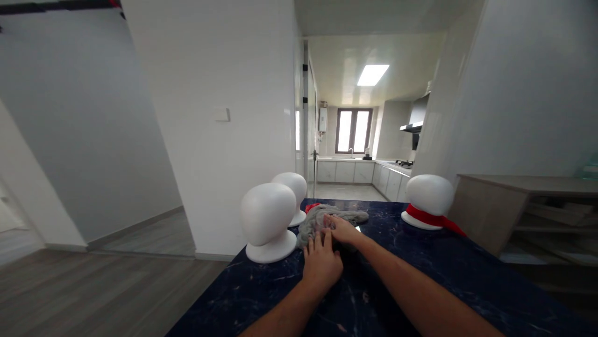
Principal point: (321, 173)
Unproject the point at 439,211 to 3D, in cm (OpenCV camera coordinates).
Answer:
(46.7, 20.1, 58.0)

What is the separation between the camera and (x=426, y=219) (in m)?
0.641

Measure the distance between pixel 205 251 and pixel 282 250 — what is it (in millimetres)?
1349

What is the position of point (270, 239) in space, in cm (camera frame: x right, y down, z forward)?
(-14.0, 24.4, 40.7)

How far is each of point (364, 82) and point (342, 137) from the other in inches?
75.51

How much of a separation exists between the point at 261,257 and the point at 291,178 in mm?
366

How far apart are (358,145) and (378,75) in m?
2.186

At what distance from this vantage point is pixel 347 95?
3.298 m

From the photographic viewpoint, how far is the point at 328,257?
38.4 centimetres

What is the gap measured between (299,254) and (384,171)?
2.902 metres

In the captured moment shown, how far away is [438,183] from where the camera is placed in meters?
0.581

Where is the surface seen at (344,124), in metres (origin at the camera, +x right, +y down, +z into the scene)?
(0.587, -1.624, 3.721)

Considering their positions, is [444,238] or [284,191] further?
[444,238]

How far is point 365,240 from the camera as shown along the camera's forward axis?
41.1 centimetres

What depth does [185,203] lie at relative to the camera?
1.114 m

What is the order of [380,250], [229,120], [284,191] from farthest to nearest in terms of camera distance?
[229,120] > [284,191] > [380,250]

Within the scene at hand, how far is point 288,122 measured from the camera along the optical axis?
0.836 metres

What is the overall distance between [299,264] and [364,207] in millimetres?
520

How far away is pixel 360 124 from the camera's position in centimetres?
366.6

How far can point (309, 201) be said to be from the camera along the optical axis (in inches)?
47.98

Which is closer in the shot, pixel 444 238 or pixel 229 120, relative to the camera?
pixel 444 238

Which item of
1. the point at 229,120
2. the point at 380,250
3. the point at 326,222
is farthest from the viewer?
the point at 229,120
